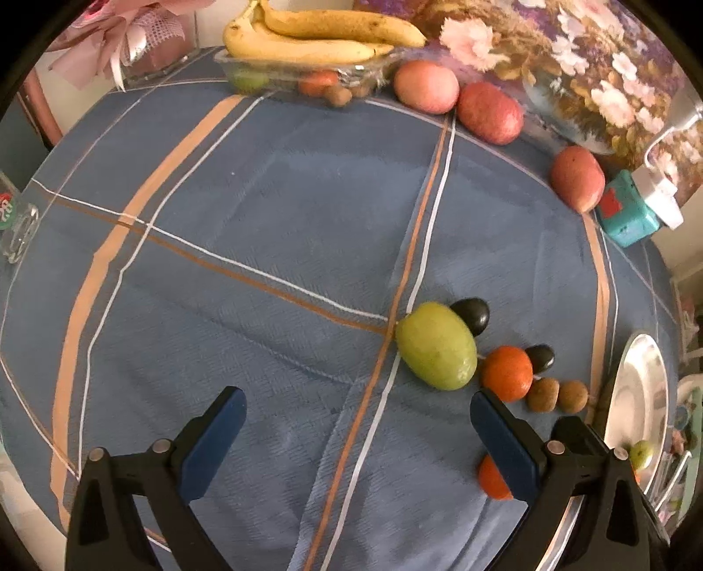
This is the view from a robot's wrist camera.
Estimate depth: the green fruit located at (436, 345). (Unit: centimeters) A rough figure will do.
roughly 13 centimeters
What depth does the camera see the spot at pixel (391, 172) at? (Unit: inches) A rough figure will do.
roughly 7 inches
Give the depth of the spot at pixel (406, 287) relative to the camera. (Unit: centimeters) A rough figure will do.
roughly 16 centimeters
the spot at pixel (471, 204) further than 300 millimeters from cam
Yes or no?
no
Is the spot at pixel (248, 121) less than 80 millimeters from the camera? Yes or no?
no
